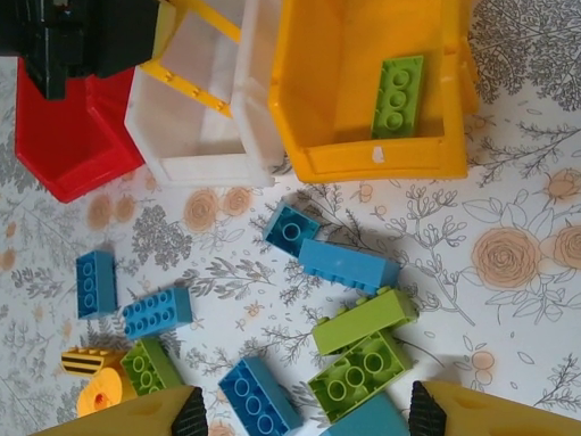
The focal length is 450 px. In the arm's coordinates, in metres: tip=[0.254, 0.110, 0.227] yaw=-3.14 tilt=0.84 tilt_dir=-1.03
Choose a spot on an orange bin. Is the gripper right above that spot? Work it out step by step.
Orange bin: pixel (353, 16)
Going straight down, the gripper lands at: (476, 366)
Error right in the image ≈ -0.063 m
Error up in the image ≈ 0.275 m
Image right, in the arm's axes = (cos(yaw), sin(yaw)) = (cos(-3.14), sin(-3.14)) = (-1.000, -0.002)
Image up, in the arm's axes = (-sin(yaw), cos(yaw)) = (0.002, -1.000)
Move = error right * image right + error up * image up = -0.063 * (-1.000, -0.002) + 0.275 * (0.002, -1.000) = (0.064, -0.275) m
Target = tip + move = (0.254, 0.110) + (0.064, -0.275) = (0.318, -0.165) m
Distance to move = sqrt(0.064^2 + (-0.275)^2) = 0.282 m
Lined up (within 0.02 m)? 0.282 >= 0.02, so no
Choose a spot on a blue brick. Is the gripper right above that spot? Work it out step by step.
Blue brick: pixel (267, 414)
Going straight down, the gripper lands at: (476, 366)
Error right in the image ≈ -0.140 m
Error up in the image ≈ -0.032 m
Image right, in the arm's axes = (cos(yaw), sin(yaw)) = (cos(-3.14), sin(-3.14)) = (-1.000, -0.002)
Image up, in the arm's axes = (-sin(yaw), cos(yaw)) = (0.002, -1.000)
Move = error right * image right + error up * image up = -0.140 * (-1.000, -0.002) + (-0.032) * (0.002, -1.000) = (0.140, 0.032) m
Target = tip + move = (0.254, 0.110) + (0.140, 0.032) = (0.394, 0.142) m
Distance to move = sqrt(0.140^2 + 0.032^2) = 0.144 m
Lined up (within 0.02 m)? 0.144 >= 0.02, so no
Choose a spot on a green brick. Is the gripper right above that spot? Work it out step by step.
Green brick: pixel (401, 75)
Going straight down, the gripper lands at: (476, 366)
Error right in the image ≈ -0.026 m
Error up in the image ≈ 0.203 m
Image right, in the arm's axes = (cos(yaw), sin(yaw)) = (cos(-3.14), sin(-3.14)) = (-1.000, -0.002)
Image up, in the arm's axes = (-sin(yaw), cos(yaw)) = (0.002, -1.000)
Move = error right * image right + error up * image up = -0.026 * (-1.000, -0.002) + 0.203 * (0.002, -1.000) = (0.026, -0.203) m
Target = tip + move = (0.254, 0.110) + (0.026, -0.203) = (0.280, -0.093) m
Distance to move = sqrt(0.026^2 + (-0.203)^2) = 0.205 m
Lined up (within 0.02 m)? 0.205 >= 0.02, so no
